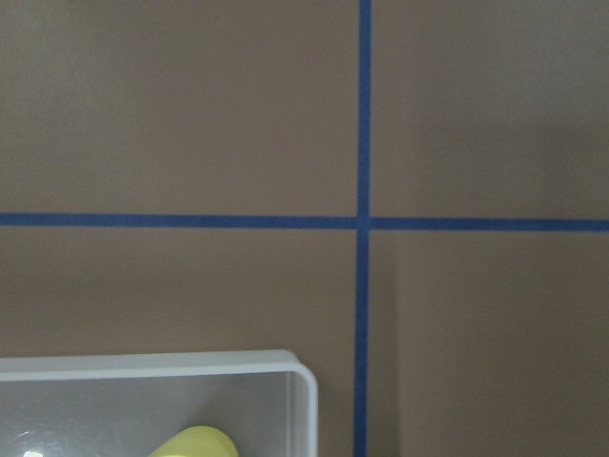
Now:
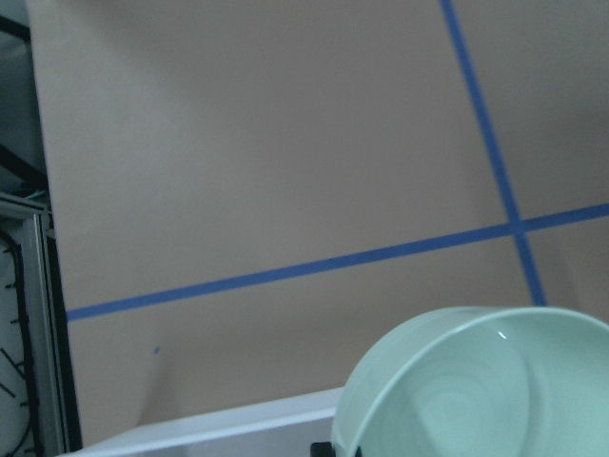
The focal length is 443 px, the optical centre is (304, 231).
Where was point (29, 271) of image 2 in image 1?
out of view
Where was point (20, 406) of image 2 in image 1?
out of view
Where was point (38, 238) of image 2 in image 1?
out of view
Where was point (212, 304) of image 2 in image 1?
out of view
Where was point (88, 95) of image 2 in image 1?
out of view
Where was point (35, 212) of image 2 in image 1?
out of view
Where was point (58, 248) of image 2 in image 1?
out of view
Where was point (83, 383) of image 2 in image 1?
out of view
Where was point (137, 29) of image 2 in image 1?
out of view
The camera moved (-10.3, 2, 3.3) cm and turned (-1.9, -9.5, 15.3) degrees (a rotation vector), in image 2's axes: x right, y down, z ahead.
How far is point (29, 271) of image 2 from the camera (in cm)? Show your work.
In image 1: out of view, so can't triangulate
Estimated depth: about 119.8 cm
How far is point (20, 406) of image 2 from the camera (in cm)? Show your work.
In image 1: out of view, so can't triangulate
Estimated depth: about 112.8 cm
